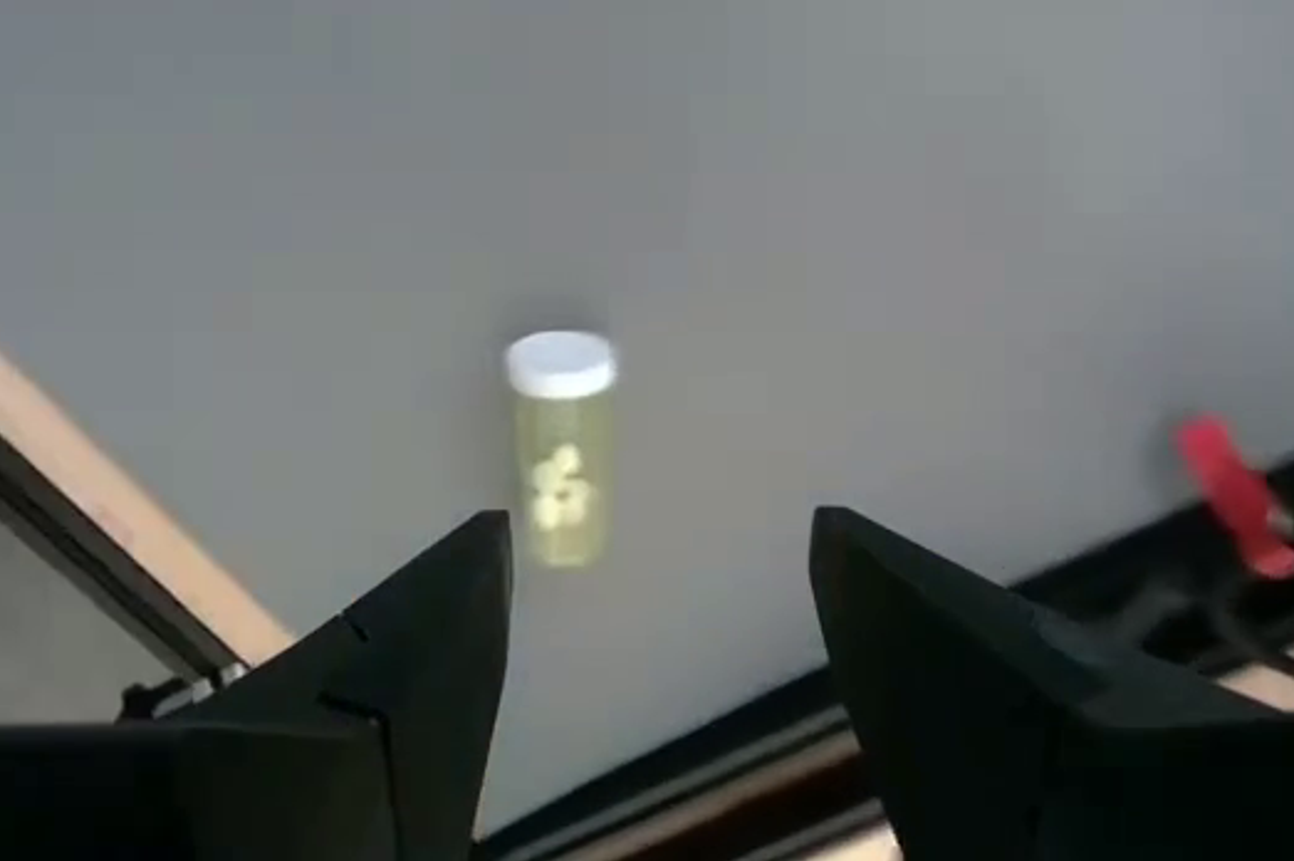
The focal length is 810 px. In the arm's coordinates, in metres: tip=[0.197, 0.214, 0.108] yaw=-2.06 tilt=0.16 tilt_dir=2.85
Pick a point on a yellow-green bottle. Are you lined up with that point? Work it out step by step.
Yellow-green bottle: pixel (562, 471)
Going straight down, the gripper lands at: (630, 276)
Error right in the image ~ -0.018 m
Error up in the image ~ -0.047 m
Image right, in the arm's axes = (cos(yaw), sin(yaw)) = (cos(-2.06), sin(-2.06)) = (-0.470, -0.883)
Image up, in the arm's axes = (-sin(yaw), cos(yaw)) = (0.883, -0.470)
Move = error right * image right + error up * image up = -0.018 * (-0.470, -0.883) + (-0.047) * (0.883, -0.470) = (-0.033, 0.038) m
Target = tip + move = (0.197, 0.214) + (-0.033, 0.038) = (0.164, 0.252) m
Distance to move = sqrt((-0.033)**2 + 0.038**2) = 0.050 m
Lined up (within 0.02 m)? 0.050 >= 0.02, so no
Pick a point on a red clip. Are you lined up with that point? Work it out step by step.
Red clip: pixel (1228, 481)
Going straight down, the gripper lands at: (630, 276)
Error right in the image ~ 0.178 m
Error up in the image ~ -0.062 m
Image right, in the arm's axes = (cos(yaw), sin(yaw)) = (cos(-2.06), sin(-2.06)) = (-0.470, -0.883)
Image up, in the arm's axes = (-sin(yaw), cos(yaw)) = (0.883, -0.470)
Move = error right * image right + error up * image up = 0.178 * (-0.470, -0.883) + (-0.062) * (0.883, -0.470) = (-0.138, -0.128) m
Target = tip + move = (0.197, 0.214) + (-0.138, -0.128) = (0.059, 0.086) m
Distance to move = sqrt((-0.138)**2 + (-0.128)**2) = 0.188 m
Lined up (within 0.02 m)? 0.188 >= 0.02, so no
